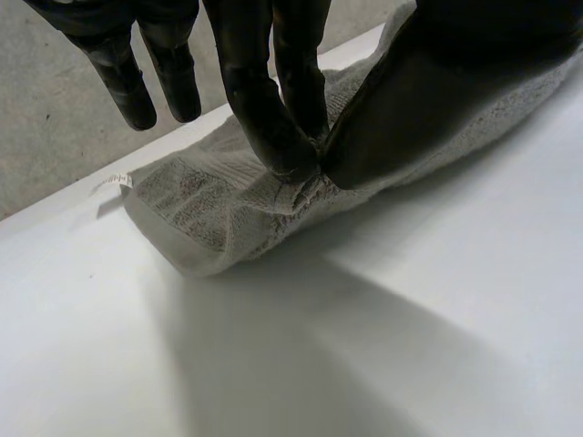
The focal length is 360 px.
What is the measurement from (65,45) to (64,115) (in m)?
0.097

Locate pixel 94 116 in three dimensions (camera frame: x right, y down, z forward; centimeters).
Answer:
(-31.1, -16.4, 55.6)

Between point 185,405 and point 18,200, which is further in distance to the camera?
point 18,200

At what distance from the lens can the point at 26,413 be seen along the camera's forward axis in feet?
0.535

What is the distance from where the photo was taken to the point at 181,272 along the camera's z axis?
0.218m

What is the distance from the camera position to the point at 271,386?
13.6 centimetres

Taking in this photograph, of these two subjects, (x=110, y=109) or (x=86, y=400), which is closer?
(x=86, y=400)

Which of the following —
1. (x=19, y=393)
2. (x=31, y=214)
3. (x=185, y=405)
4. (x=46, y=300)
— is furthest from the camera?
(x=31, y=214)

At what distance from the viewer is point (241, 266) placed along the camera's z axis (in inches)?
8.10

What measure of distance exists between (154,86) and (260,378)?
574 mm

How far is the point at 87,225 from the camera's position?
0.346 meters

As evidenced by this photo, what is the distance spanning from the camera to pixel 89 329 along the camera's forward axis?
7.92 inches

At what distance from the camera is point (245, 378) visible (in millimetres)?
142

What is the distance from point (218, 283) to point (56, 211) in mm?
378

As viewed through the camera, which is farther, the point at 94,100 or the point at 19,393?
the point at 94,100

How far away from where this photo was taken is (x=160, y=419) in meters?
0.139

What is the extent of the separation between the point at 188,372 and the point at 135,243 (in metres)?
0.152

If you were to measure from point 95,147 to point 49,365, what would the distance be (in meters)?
0.468

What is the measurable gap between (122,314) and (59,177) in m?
0.457

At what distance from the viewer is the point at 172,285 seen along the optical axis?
8.31 inches

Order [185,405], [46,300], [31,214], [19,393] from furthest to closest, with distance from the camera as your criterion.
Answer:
[31,214], [46,300], [19,393], [185,405]

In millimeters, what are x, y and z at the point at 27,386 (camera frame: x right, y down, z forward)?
(-133, 83, 178)

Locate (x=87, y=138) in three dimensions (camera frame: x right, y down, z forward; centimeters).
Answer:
(-32.3, -13.1, 56.0)
